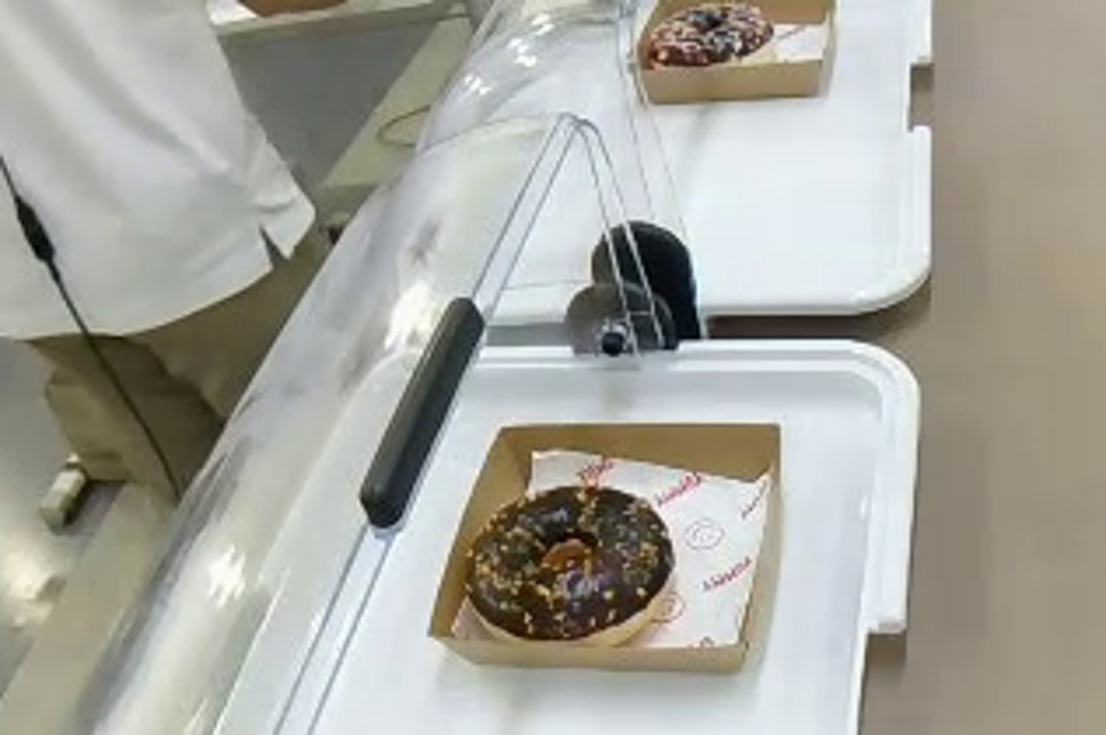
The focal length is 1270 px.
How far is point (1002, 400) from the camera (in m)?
0.63
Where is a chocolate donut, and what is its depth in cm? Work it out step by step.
Position in the image: (575, 561)
Edge pixels: (470, 565), (673, 565)
Size in pixels = 673 - 470 = 203 px
Real size ~ 9.0 cm
Distance = focal length * real size / size in pixels = 1270 * 9.0 / 203 = 56.3 cm
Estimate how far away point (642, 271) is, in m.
0.63
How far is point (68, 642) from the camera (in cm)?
182.1
